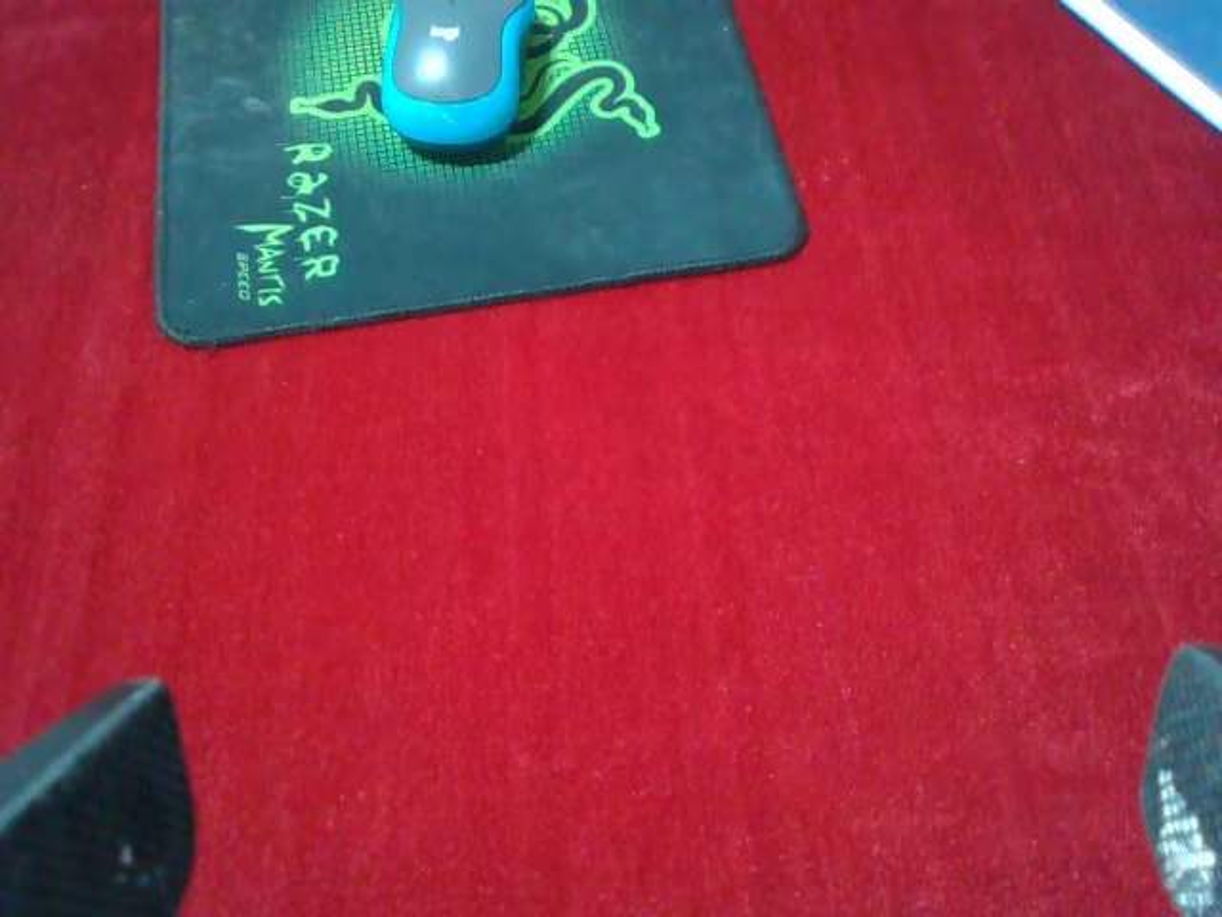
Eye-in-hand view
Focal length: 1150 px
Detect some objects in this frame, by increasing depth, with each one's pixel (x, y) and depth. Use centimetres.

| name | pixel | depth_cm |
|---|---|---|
| blue computer mouse | [451, 69] | 44.9 |
| black mouse pad | [642, 144] | 47.4 |

